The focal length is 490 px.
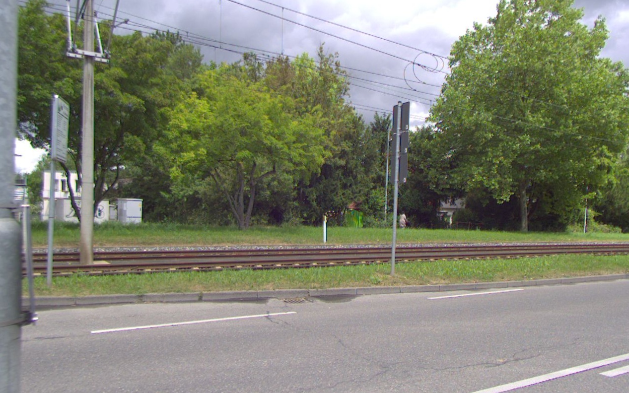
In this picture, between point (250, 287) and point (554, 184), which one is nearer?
point (250, 287)

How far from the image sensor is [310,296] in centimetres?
865

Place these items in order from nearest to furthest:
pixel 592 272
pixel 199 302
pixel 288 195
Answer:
1. pixel 199 302
2. pixel 592 272
3. pixel 288 195

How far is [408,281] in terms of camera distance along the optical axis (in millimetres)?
10227

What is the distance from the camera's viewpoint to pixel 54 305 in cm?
739

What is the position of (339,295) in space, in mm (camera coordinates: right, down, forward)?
(478, 1838, 9345)

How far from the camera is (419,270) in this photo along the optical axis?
1088 cm

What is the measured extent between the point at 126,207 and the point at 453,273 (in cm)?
2932

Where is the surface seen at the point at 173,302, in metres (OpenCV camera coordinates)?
(-2.29, 1.65, 7.77)

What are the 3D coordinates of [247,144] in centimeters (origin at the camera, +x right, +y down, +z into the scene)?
(-297, -219, 2166)

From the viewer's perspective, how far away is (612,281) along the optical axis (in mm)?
12020

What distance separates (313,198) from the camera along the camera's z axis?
3498 cm

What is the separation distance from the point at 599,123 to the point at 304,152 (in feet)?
69.6

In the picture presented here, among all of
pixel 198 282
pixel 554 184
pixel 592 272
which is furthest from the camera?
pixel 554 184

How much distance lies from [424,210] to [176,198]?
21.9 m

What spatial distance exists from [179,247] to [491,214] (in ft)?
121

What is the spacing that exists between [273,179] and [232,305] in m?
24.8

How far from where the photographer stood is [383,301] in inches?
332

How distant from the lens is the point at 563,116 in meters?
32.9

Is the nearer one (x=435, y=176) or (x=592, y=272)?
(x=592, y=272)

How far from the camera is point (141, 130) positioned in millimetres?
20366

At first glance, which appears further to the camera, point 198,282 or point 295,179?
point 295,179

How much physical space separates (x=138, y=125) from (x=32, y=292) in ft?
45.4
